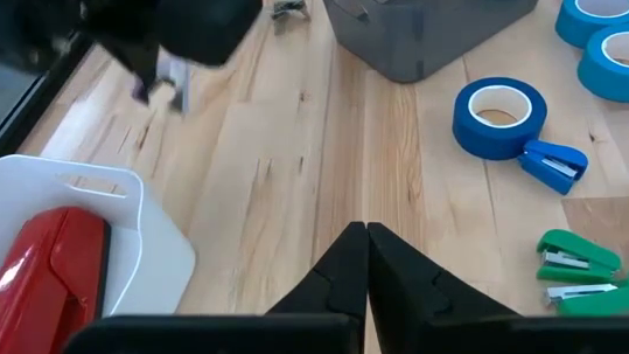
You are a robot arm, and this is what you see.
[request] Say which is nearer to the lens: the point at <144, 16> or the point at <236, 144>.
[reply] The point at <144, 16>.
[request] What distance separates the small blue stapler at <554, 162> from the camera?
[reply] It's 239 millimetres away.
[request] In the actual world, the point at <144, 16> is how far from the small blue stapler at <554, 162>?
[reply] 269 millimetres
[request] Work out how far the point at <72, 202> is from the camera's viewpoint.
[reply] About 278 millimetres.
